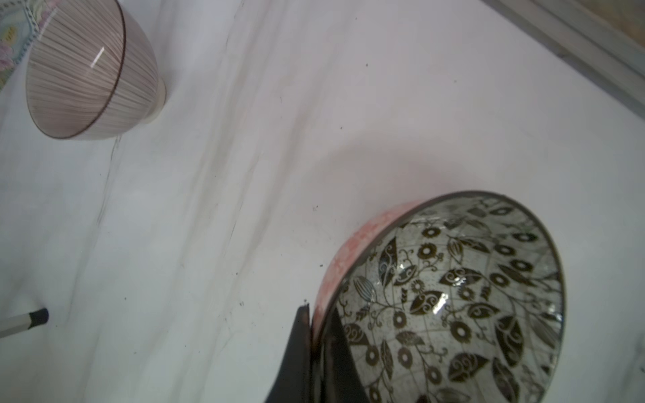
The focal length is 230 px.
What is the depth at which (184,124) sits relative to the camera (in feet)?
0.697

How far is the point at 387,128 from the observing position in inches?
6.25

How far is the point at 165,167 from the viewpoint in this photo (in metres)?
0.215

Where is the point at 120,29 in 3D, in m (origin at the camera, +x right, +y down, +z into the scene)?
(-0.169, -0.132, 0.196)

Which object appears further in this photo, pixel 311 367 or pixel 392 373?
pixel 392 373

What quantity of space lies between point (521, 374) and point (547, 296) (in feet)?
0.117

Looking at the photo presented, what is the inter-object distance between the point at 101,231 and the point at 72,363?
13.0 cm

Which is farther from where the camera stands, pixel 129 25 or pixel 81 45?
pixel 81 45

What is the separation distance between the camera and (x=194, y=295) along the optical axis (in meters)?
0.196

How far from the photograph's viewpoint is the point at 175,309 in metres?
0.200

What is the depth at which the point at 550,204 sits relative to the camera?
0.426 ft

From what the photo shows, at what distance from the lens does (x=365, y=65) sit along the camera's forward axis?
0.167 m

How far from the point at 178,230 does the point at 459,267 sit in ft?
0.716

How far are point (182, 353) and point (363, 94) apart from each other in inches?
9.81

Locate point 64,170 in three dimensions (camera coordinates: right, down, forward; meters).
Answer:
(-0.288, -0.022, 0.259)

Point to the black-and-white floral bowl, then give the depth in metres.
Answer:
(450, 296), 0.122 metres

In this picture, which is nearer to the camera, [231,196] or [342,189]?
[342,189]

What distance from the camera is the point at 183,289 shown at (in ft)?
0.653
